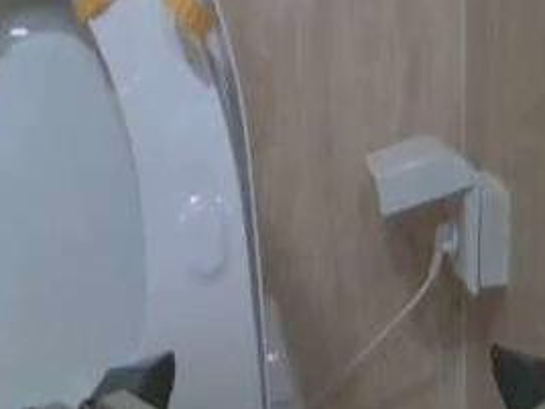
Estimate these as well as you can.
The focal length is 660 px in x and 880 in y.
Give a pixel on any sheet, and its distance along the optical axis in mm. not in frame
Where in the image do you see any lid, and how far from the camera (in mm)? column 11, row 202, 579 millimeters
